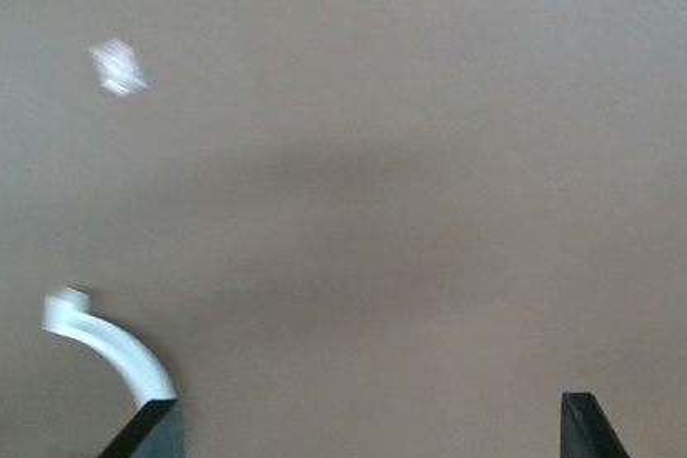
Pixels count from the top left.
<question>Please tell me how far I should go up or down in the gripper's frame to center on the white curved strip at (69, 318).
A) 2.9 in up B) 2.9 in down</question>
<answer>B)</answer>
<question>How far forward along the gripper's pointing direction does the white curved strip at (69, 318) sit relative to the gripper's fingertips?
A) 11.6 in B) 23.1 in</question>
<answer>A)</answer>
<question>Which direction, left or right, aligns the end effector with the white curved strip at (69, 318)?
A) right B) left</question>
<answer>B)</answer>
